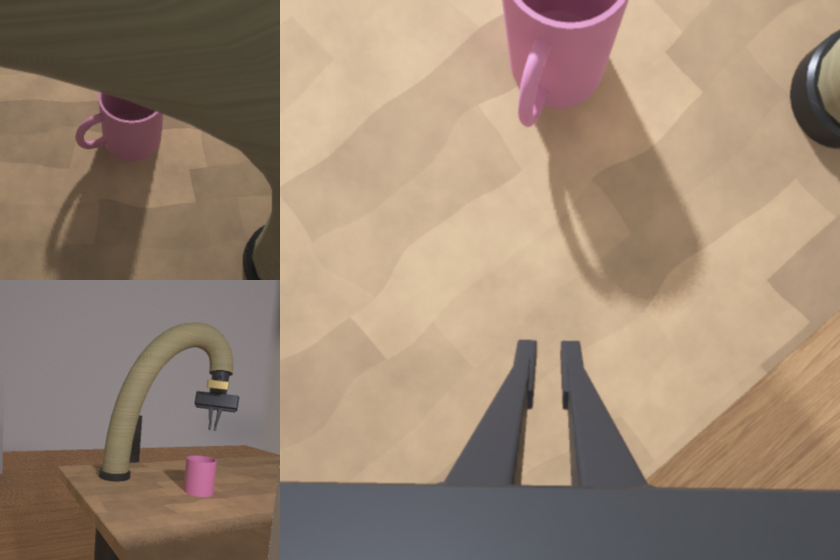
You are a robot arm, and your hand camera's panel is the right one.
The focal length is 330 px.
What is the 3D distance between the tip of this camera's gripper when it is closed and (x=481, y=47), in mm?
253

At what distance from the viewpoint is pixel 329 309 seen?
254 mm

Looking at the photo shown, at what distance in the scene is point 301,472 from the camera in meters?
0.256

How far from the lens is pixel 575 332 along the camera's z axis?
269 mm

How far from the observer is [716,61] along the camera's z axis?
10.64 inches

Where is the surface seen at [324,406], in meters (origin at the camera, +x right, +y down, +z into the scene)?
(-0.189, 0.102, 0.256)

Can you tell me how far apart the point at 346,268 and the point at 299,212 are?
56 mm

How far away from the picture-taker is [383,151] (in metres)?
0.253

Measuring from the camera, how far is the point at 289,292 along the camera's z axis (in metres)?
0.251

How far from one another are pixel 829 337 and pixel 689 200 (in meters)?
1.350

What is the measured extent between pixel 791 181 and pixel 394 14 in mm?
347

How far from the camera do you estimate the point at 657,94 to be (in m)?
0.267

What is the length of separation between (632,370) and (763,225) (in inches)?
6.43

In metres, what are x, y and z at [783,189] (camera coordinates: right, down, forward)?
(0.187, -0.076, 0.278)

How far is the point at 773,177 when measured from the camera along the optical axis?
27.7 centimetres

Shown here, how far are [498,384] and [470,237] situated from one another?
0.122 meters

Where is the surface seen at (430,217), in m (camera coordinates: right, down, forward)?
(-0.104, -0.050, 0.257)

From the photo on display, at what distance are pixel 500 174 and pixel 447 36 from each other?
11.4 cm

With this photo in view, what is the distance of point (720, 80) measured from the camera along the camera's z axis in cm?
27.1
